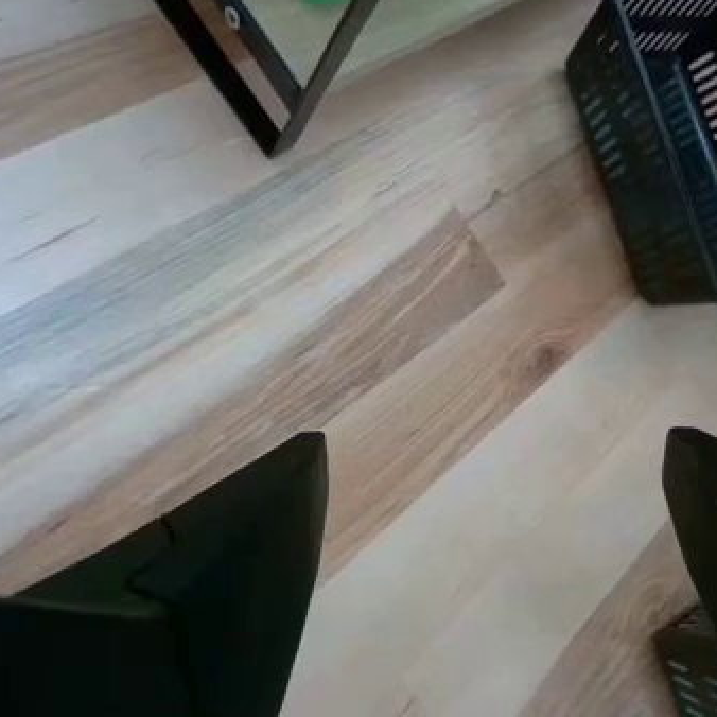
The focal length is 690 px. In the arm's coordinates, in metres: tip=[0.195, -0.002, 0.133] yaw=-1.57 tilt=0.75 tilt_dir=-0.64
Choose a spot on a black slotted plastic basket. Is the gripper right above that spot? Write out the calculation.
Black slotted plastic basket: pixel (703, 684)
Where the gripper would land: (256, 485)
Gap right in the image ≈ 0.178 m
Gap up in the image ≈ -0.079 m
Image right, in the arm's axes = (cos(yaw), sin(yaw)) = (cos(-1.57), sin(-1.57)) = (0.001, -1.000)
Image up, in the arm's axes = (-sin(yaw), cos(yaw)) = (1.000, 0.001)
Move = gap right · image right + gap up · image up = 0.178 · (0.001, -1.000) + (-0.079) · (1.000, 0.001) = (-0.079, -0.178) m
Goal = tip + move = (0.195, -0.002) + (-0.079, -0.178) = (0.116, -0.180) m
Length of the move = √((-0.079)² + (-0.178)²) = 0.195 m
Lined up (within 0.02 m)? 0.195 ≥ 0.02, so no
